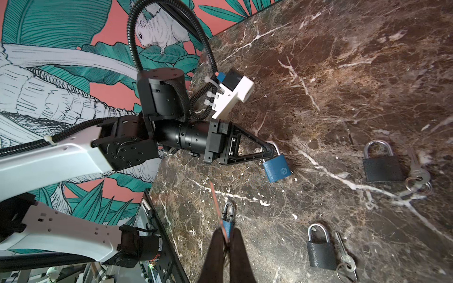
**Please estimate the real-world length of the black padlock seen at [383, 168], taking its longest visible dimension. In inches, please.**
1.9 in

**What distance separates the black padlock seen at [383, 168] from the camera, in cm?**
18.6 cm

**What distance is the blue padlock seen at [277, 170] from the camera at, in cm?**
25.8 cm

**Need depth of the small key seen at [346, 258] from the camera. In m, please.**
0.194 m

